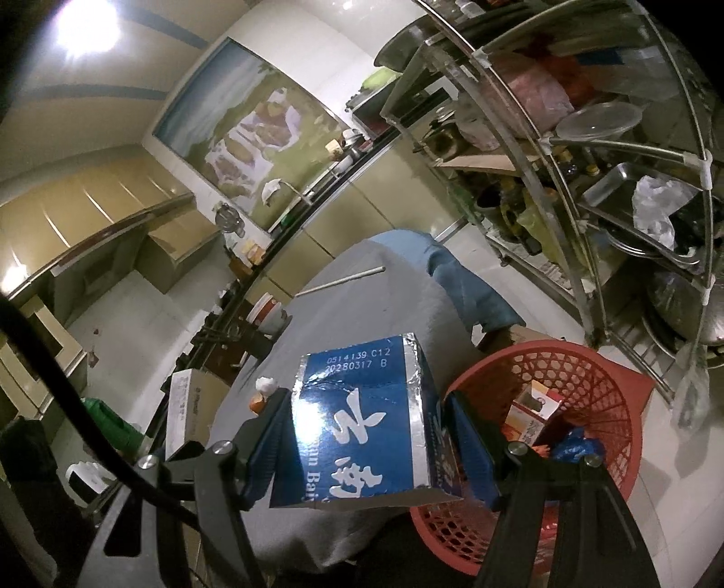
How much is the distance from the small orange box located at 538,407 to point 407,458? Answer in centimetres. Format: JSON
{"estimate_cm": 26.6}
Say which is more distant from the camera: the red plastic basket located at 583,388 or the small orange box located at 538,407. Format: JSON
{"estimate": "small orange box"}
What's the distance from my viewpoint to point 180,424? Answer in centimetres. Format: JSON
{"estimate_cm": 15.5}
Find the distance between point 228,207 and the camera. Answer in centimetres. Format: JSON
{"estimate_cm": 208.7}
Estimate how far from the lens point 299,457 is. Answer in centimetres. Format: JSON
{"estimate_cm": 8.7}
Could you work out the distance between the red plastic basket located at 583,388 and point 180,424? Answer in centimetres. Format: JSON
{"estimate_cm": 37.5}
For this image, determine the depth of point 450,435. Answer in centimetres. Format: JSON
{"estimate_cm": 10.3}
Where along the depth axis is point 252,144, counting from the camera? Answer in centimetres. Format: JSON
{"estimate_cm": 184.7}
